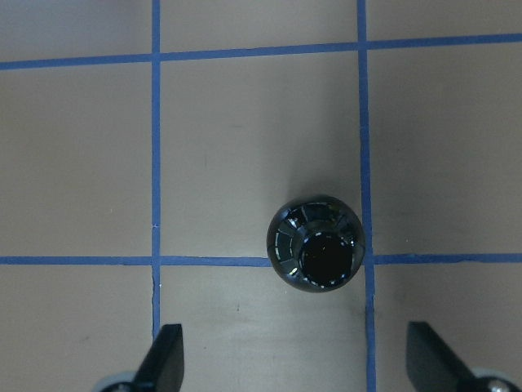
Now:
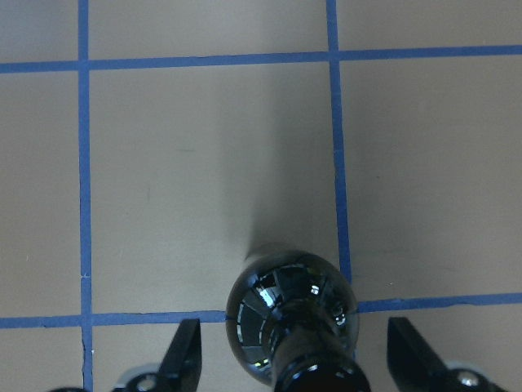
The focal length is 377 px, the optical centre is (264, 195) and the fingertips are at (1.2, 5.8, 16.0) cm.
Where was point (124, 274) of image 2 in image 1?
[185, 225]
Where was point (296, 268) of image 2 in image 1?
[320, 205]
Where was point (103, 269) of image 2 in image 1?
[169, 221]
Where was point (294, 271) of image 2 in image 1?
[318, 207]
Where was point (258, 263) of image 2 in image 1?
[289, 203]
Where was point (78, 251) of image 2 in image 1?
[150, 206]
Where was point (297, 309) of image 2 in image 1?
[315, 226]
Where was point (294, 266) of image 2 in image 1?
[318, 203]
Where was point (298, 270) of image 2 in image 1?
[321, 206]
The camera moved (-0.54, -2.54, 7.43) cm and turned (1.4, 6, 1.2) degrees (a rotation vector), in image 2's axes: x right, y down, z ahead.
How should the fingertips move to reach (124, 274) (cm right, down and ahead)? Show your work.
In image 1: (185, 225)
Lens distortion: small
With the camera's turn undone = (185, 225) rotated by (-1.4, -6, -1.2) degrees = (143, 237)
Parallax in y = 237 − 274 = -37 px
Pixels from centre = 237 − 195 = 42 px
Depth = (focal length × move down − pixels from centre × move ahead) / parallax = (377 × (-2.54) − 42 × 7.43) / (-37) = (-957.58 − 312.06) / (-37) = -1269.64 / (-37) = 34.3 cm
Right of the camera = (x − centre x) × depth / focal length = (124 − 264) × 34.3 / 377 = -12.7 cm
Down from the camera = (y − centre y) × depth / focal length = (274 − 195) × 34.3 / 377 = 7.2 cm
Offset = (right, down, depth) − fingertips = (-12.7, 7.2, 34.3) − (1.2, 5.8, 16.0) = (-13.9, 1.4, 18.3) cm
Would closing now pinch that exact spot? no
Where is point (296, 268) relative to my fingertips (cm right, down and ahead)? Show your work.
In image 1: (320, 205)
Lens distortion: small
With the camera's turn undone = (320, 205) rotated by (-1.4, -6, -1.2) degrees = (280, 213)
Parallax in y = 213 − 268 = -55 px
Pixels from centre = 213 − 195 = 18 px
Depth = (focal length × move down − pixels from centre × move ahead) / parallax = (377 × (-2.54) − 18 × 7.43) / (-55) = (-957.58 − 133.74) / (-55) = -1091.32 / (-55) = 19.8 cm
Right of the camera = (x − centre x) × depth / focal length = (296 − 264) × 19.8 / 377 = 1.7 cm
Down from the camera = (y − centre y) × depth / focal length = (268 − 195) × 19.8 / 377 = 3.8 cm
Offset = (right, down, depth) − fingertips = (1.7, 3.8, 19.8) − (1.2, 5.8, 16.0) = (0.5, -2.0, 3.8) cm
Would closing now pinch that exact spot? no
